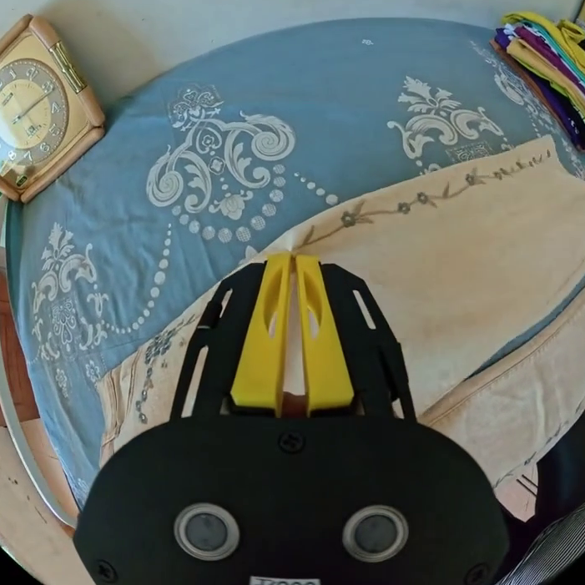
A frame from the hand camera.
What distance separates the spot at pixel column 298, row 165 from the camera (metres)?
around 0.29 metres

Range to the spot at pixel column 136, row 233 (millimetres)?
around 304 millimetres

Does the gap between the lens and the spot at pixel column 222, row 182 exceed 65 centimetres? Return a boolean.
false

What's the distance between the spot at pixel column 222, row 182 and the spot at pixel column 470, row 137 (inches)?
around 16 inches

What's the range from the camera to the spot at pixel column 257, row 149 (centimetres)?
around 30 centimetres

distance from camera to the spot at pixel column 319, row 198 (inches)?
around 11 inches

